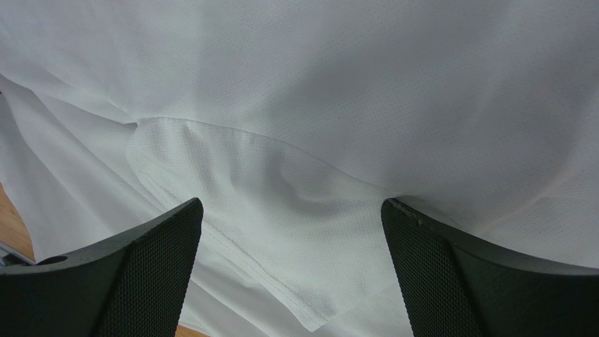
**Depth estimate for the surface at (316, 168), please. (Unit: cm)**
around 15.0 centimetres

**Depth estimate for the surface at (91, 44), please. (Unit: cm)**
around 18.8 centimetres

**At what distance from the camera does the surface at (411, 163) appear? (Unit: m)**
around 0.131 metres

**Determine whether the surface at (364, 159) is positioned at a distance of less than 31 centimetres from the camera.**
yes

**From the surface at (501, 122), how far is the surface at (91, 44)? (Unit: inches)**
around 9.0 inches

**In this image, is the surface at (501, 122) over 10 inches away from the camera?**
no

